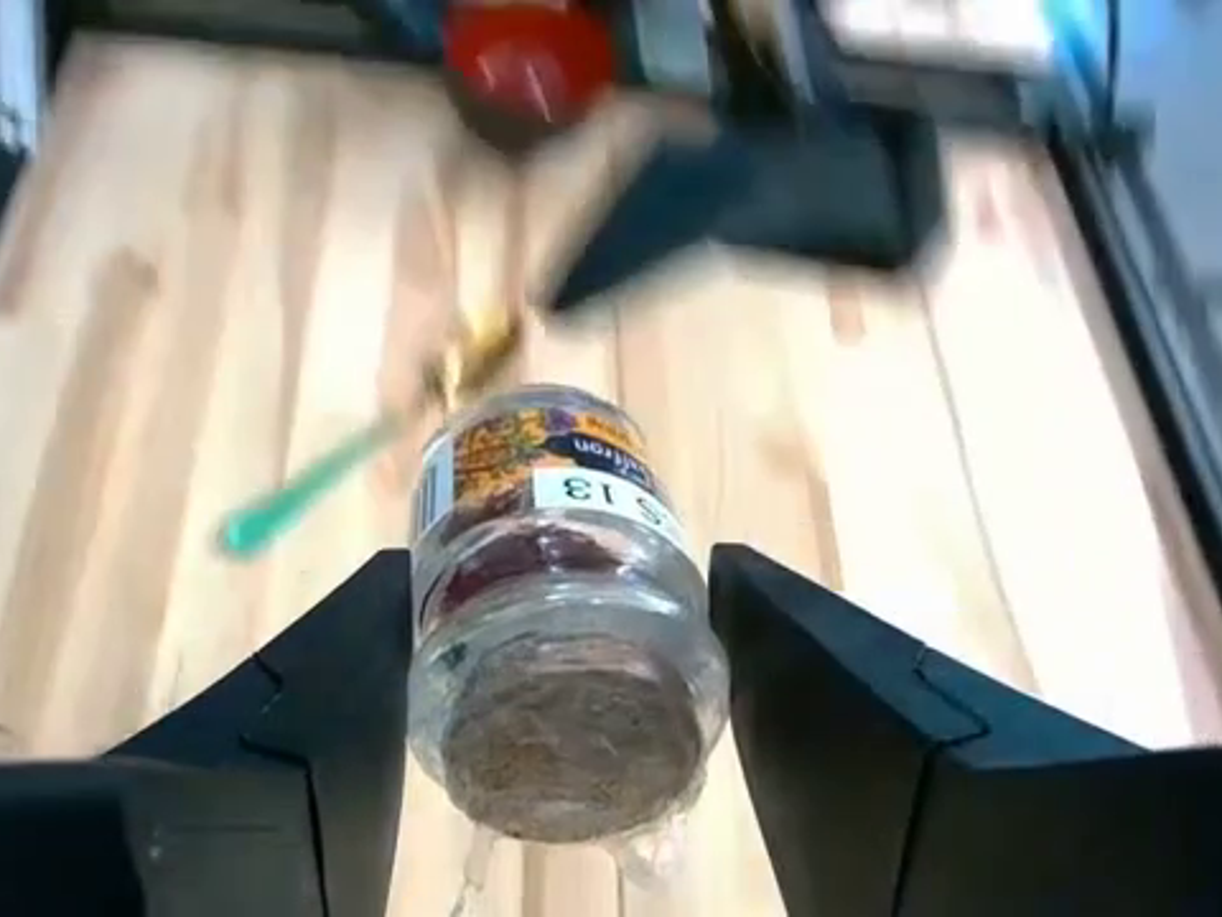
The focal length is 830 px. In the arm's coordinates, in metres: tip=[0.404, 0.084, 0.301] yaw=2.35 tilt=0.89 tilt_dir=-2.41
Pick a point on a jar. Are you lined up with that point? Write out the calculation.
Jar: pixel (553, 612)
Going straight down, the gripper lands at: (580, 595)
Gap right in the picture ≈ -0.006 m
Gap up in the picture ≈ -0.009 m
Picture right, in the arm's axes = (cos(yaw), sin(yaw)) = (cos(2.35), sin(2.35)) = (-0.703, 0.711)
Picture up, in the arm's axes = (-sin(yaw), cos(yaw)) = (-0.711, -0.703)
Move = gap right × picture right + gap up × picture up = -0.006 × (-0.703, 0.711) + (-0.009) × (-0.711, -0.703) = (0.011, 0.002) m
Goal = tip + move = (0.404, 0.084) + (0.011, 0.002) = (0.415, 0.086) m
Distance to move = √(0.011² + 0.002²) = 0.011 m
Lined up (within 0.02 m)? 0.011 < 0.02, so yes
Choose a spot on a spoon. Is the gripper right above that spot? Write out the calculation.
Spoon: pixel (357, 452)
Going straight down, the gripper lands at: (580, 595)
Gap right in the picture ≈ -0.072 m
Gap up in the picture ≈ 0.189 m
Picture right, in the arm's axes = (cos(yaw), sin(yaw)) = (cos(2.35), sin(2.35)) = (-0.703, 0.711)
Picture up, in the arm's axes = (-sin(yaw), cos(yaw)) = (-0.711, -0.703)
Move = gap right × picture right + gap up × picture up = -0.072 × (-0.703, 0.711) + 0.189 × (-0.711, -0.703) = (-0.084, -0.184) m
Goal = tip + move = (0.404, 0.084) + (-0.084, -0.184) = (0.320, -0.100) m
Distance to move = √((-0.084)² + (-0.184)²) = 0.202 m
Lined up (within 0.02 m)? 0.202 ≥ 0.02, so no
